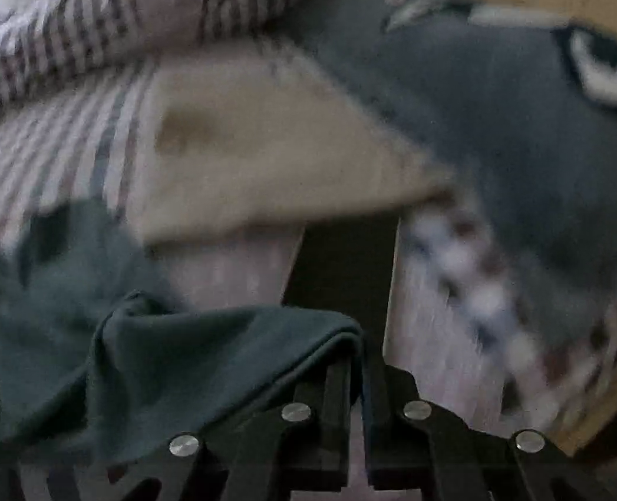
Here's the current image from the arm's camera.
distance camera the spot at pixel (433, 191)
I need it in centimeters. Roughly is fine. 32 centimeters, roughly.
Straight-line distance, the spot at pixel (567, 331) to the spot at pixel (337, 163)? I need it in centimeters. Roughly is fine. Close to 26 centimeters.
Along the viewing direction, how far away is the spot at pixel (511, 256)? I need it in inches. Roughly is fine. That's 10 inches.
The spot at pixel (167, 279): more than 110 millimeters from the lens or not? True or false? true
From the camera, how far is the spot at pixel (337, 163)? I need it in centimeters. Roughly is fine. Around 35 centimeters.
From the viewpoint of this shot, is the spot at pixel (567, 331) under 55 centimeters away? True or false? true
